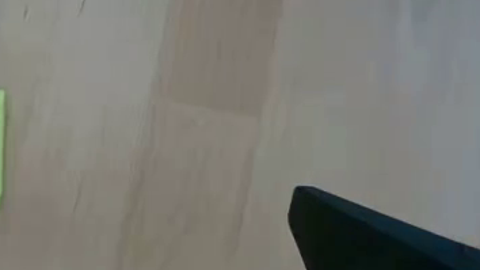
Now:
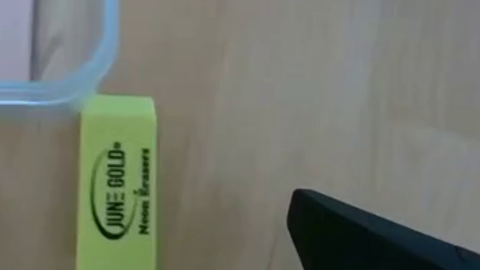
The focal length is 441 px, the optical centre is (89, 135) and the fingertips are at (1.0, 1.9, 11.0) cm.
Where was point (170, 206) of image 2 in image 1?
[11, 161]
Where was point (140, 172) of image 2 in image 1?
out of view
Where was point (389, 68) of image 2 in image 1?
[170, 65]
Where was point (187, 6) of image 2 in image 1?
[30, 26]
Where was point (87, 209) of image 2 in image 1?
out of view
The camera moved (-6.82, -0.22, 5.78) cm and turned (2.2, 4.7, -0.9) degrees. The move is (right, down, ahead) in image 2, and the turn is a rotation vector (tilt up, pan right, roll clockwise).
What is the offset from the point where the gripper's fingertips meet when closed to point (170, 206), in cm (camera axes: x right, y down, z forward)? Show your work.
In image 1: (11, 161)
Lens distortion: small
With the camera's turn undone = (11, 161) rotated by (-2.2, -4.7, 0.9) degrees = (-28, 177)
Parallax in x = -28 - 170 = -198 px
Pixels from centre = -28 - 89 = -117 px
Depth = (focal length × move right - pixels from centre × move ahead) / parallax = (441 × (-6.82) - (-117) × 5.78) / (-198) = (-3007.62 - (-676.26)) / (-198) = -2331.36 / (-198) = 11.8 cm
Right of the camera = (x - centre x) × depth / focal length = (170 - 89) × 11.8 / 441 = 2.2 cm
Down from the camera = (y - centre y) × depth / focal length = (206 - 135) × 11.8 / 441 = 1.9 cm
Offset = (right, down, depth) - fingertips = (2.2, 1.9, 11.8) - (1.0, 1.9, 11.0) = (1.2, 0.0, 0.8) cm
Would closing now pinch that exact spot? maybe
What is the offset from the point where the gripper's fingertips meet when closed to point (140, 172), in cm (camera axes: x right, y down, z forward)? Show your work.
In image 1: out of view, so can't triangulate
Depth ≈ 11.6 cm
Right of the camera = (x - centre x) × depth / focal length = (140 - 89) × 11.6 / 441 = 1.3 cm
Down from the camera = (y - centre y) × depth / focal length = (172 - 135) × 11.6 / 441 = 1.0 cm
Offset = (right, down, depth) - fingertips = (1.3, 1.0, 11.6) - (1.0, 1.9, 11.0) = (0.3, -0.9, 0.6) cm
Would closing now pinch that exact spot? maybe
